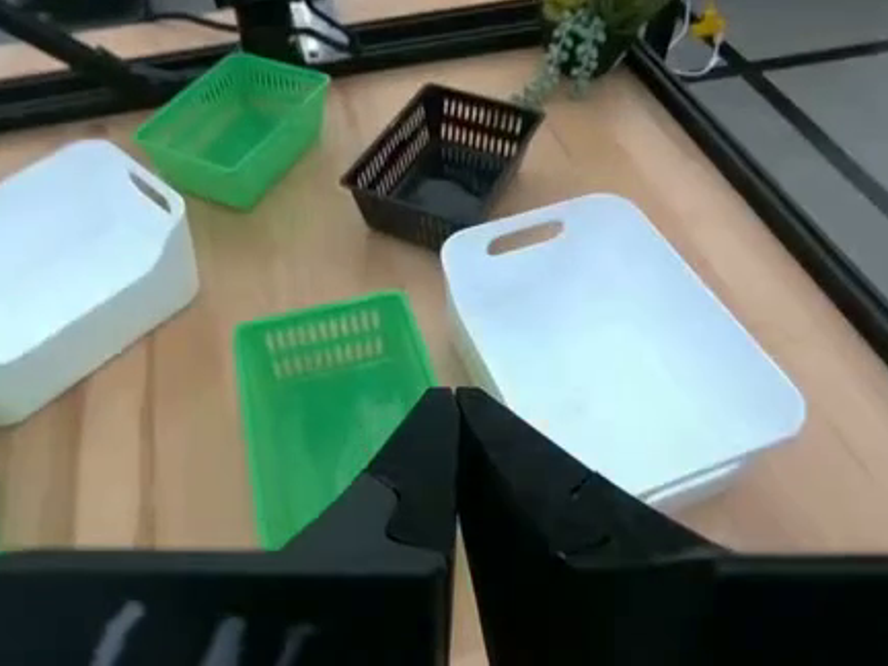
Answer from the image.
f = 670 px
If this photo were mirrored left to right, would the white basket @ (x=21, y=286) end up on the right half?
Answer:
Yes.
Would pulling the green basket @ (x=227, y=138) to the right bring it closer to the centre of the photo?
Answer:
Yes.
